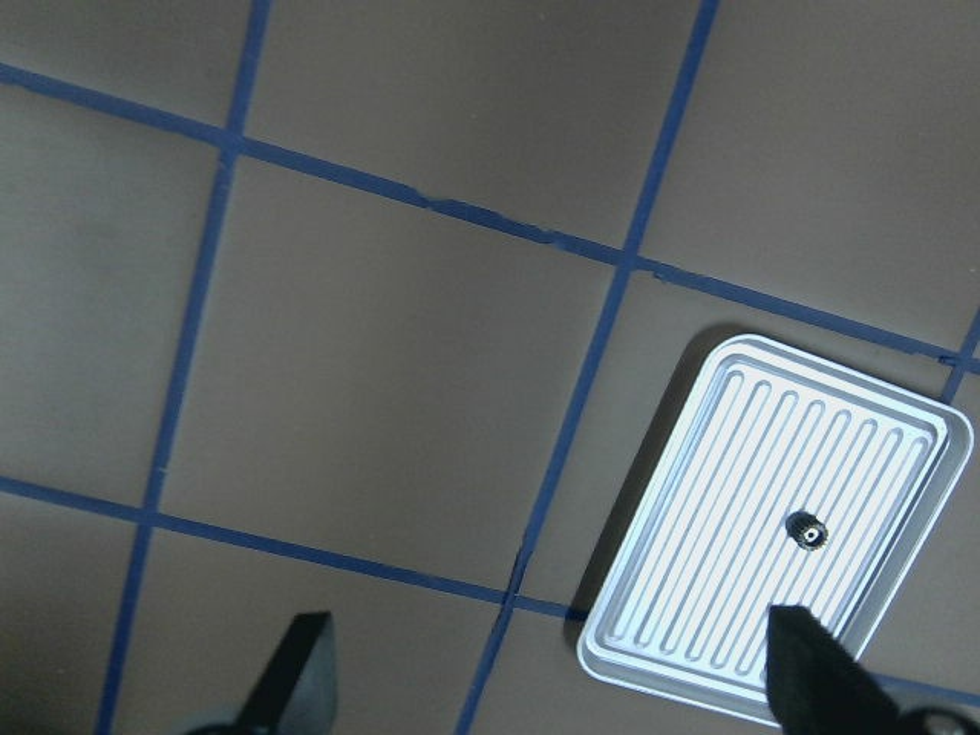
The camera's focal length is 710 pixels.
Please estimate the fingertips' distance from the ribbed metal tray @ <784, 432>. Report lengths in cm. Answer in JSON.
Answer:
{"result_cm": 34.7}
